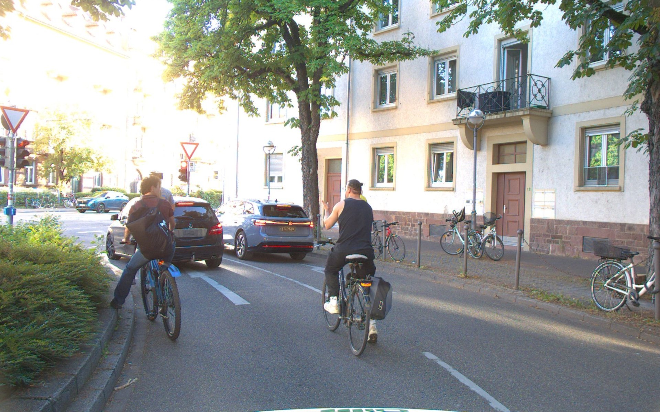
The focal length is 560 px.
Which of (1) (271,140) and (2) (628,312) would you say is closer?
(2) (628,312)

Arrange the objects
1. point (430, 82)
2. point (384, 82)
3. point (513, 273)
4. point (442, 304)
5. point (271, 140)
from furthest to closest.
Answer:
point (271, 140) → point (384, 82) → point (430, 82) → point (513, 273) → point (442, 304)

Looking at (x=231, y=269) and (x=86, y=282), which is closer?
(x=86, y=282)

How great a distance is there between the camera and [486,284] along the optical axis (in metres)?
10.6

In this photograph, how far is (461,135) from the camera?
18.6 metres

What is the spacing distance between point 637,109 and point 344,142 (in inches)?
592

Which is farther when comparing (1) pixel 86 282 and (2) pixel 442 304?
(2) pixel 442 304

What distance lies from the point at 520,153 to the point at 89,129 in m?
42.2

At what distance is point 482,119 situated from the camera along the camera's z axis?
1485 centimetres

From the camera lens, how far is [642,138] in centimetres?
1039

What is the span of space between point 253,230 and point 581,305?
8.00 meters

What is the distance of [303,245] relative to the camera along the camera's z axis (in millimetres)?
14074

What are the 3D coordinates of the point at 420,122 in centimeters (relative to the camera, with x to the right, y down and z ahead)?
(316, -286, 2067)

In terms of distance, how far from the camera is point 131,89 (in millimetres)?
62288

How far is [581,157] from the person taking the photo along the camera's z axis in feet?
49.6

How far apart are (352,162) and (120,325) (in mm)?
17727

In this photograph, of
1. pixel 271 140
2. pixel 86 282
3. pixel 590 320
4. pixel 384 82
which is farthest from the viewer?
pixel 271 140

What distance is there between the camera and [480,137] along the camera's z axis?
60.0ft

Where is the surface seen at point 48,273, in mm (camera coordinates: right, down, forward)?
(-2763, 654, 5350)

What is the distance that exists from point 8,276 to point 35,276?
0.81 ft

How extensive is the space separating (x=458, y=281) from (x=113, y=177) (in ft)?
184

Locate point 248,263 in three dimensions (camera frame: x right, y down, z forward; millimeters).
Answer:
(-2078, 1390, 13300)

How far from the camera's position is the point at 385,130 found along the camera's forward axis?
2214cm
